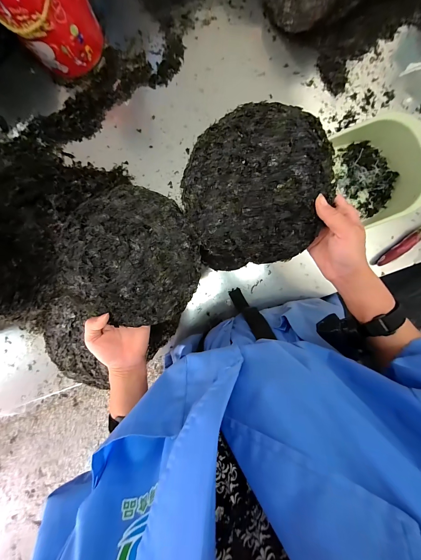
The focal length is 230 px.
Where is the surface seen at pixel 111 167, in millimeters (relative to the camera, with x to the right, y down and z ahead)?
(-251, -284, 585)

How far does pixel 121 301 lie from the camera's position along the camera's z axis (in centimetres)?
33.1

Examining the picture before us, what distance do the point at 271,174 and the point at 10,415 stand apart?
2.095 metres

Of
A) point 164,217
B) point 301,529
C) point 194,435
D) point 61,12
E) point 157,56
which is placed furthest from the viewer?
point 157,56

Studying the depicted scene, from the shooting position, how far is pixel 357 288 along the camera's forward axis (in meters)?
0.285

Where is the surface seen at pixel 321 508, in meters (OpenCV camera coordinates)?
(0.069, 0.142, 0.144)

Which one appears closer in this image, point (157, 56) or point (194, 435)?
point (194, 435)

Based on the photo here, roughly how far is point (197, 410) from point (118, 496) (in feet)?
0.372

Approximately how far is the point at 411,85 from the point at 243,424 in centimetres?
80.8

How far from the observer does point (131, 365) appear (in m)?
0.336

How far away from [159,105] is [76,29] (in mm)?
197

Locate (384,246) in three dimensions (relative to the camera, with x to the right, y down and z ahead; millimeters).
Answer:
(431, -83, 572)

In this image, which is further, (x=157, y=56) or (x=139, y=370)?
(x=157, y=56)

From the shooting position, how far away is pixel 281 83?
54.9cm

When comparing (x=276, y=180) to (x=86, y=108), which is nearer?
(x=276, y=180)

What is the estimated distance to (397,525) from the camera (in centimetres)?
13.1

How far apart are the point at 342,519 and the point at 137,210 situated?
35.9 centimetres

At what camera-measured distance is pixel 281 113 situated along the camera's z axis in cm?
27.7

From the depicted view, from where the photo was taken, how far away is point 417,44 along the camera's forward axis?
21.13 inches

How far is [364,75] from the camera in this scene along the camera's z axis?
0.537 metres

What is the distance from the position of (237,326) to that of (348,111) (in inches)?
22.26

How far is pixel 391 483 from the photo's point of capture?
0.484ft

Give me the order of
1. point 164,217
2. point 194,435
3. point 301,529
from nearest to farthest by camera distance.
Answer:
point 301,529
point 194,435
point 164,217
